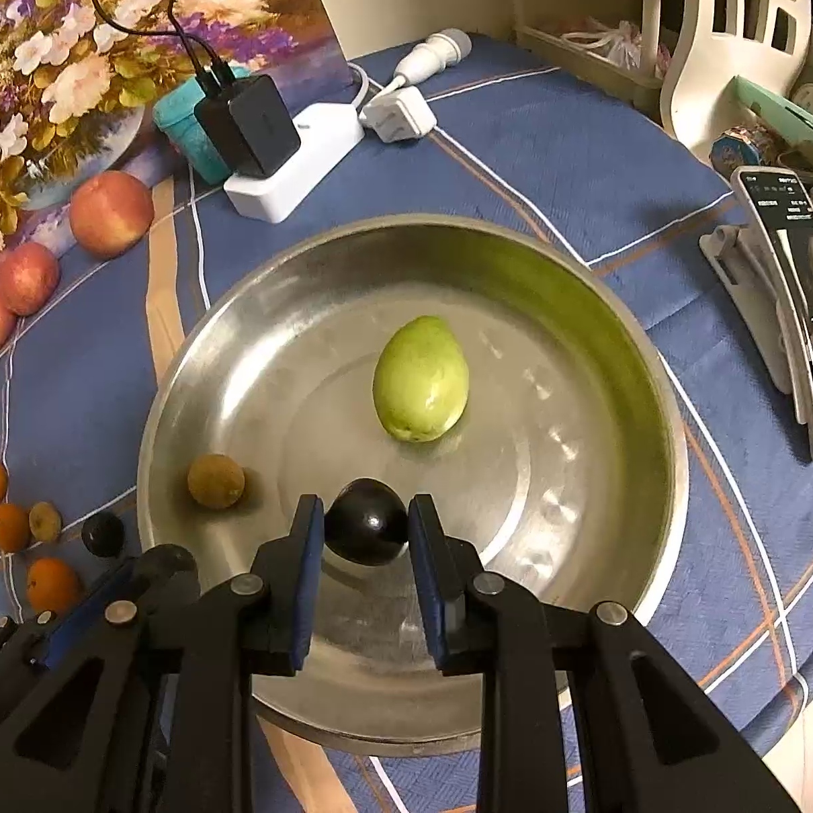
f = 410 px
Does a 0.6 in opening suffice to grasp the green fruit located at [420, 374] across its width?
No.

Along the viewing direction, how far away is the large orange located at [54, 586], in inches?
7 in.

